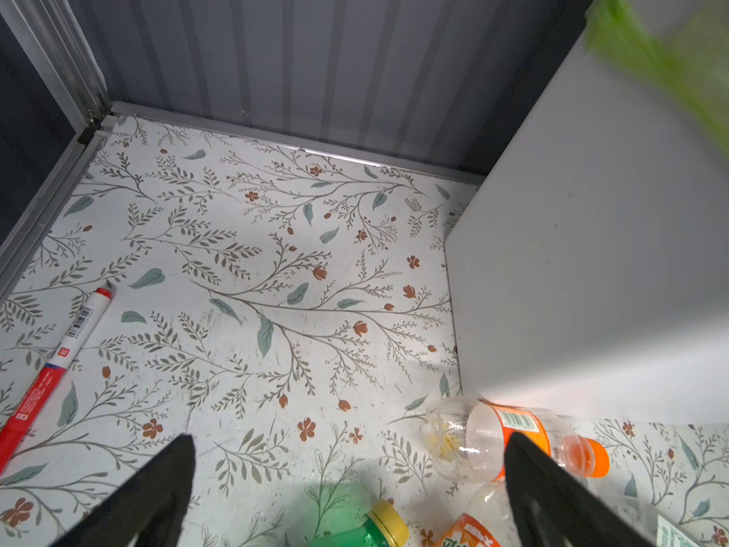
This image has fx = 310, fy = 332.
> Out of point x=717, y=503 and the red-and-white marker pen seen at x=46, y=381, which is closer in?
The red-and-white marker pen seen at x=46, y=381.
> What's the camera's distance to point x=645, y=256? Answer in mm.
162 millimeters.
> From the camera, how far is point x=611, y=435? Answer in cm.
34.5 centimeters.
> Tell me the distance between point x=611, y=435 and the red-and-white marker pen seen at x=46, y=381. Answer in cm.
53.3 centimeters.
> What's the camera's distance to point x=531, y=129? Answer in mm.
260 millimeters.
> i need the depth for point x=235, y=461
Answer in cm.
25.6 centimeters.
